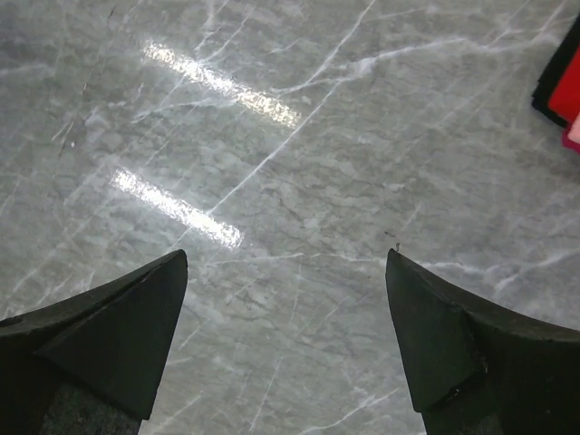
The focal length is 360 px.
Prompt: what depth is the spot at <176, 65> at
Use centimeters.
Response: 31.8cm.

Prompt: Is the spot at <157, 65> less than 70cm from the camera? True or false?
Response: True.

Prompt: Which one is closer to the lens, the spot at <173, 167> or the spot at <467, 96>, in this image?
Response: The spot at <467, 96>.

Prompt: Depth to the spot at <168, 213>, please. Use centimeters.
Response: 33.5cm.

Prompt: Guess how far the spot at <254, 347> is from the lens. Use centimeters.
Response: 33.8cm.

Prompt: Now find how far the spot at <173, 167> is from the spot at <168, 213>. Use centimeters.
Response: 4.4cm.

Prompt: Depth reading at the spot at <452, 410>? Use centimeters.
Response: 8.6cm.

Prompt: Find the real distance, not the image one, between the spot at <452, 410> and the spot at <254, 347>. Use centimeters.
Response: 27.6cm.

